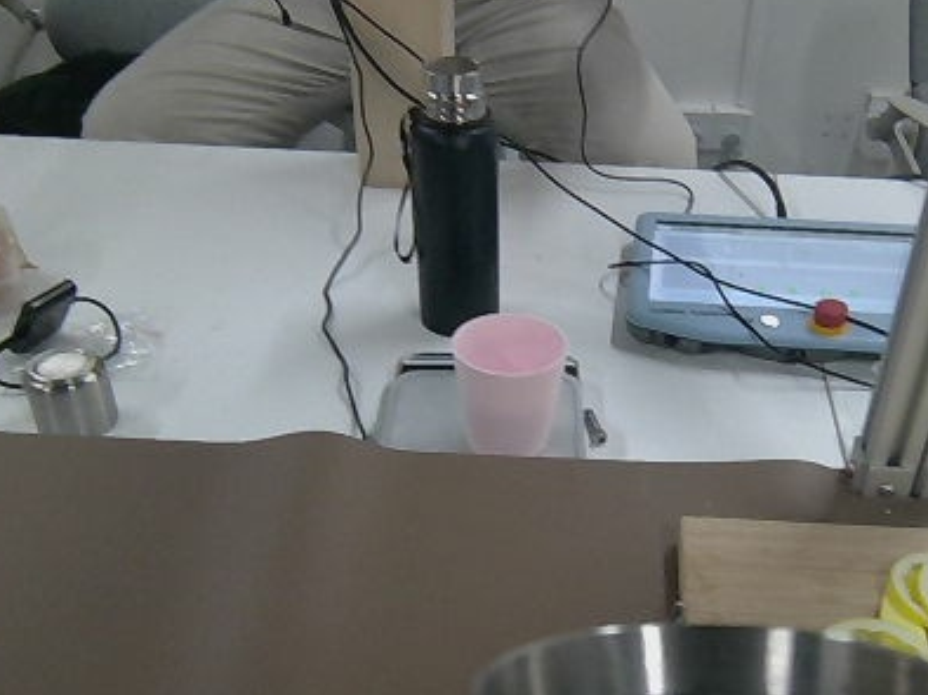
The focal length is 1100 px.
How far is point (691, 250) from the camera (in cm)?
103.2
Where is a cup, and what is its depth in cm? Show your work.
Position in the image: (509, 356)
Edge pixels: (460, 385), (559, 385)
Span in the image = 559 - 460 = 99 px
Physical span ≈ 6.4 cm
Distance = focal length × physical span / span in the image = 1100 × 6.4 / 99 = 71.1 cm
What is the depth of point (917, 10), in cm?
186.6
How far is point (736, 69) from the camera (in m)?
2.41
